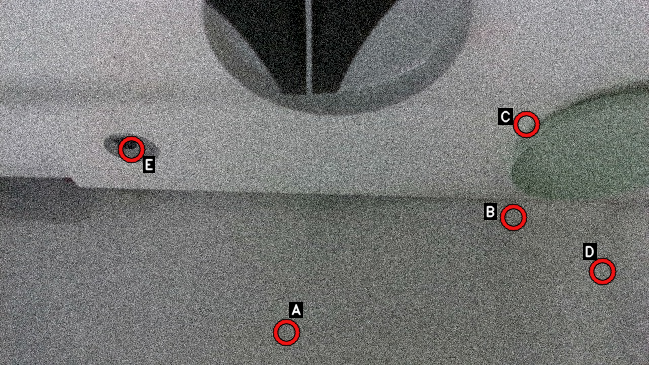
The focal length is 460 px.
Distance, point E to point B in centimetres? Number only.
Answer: 47.3
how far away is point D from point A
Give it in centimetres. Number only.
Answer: 38.8
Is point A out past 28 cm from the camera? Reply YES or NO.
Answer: YES
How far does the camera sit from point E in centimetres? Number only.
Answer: 50.9
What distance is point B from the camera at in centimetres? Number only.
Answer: 59.7
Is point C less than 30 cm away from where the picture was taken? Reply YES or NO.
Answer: NO
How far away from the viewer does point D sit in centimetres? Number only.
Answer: 55.8
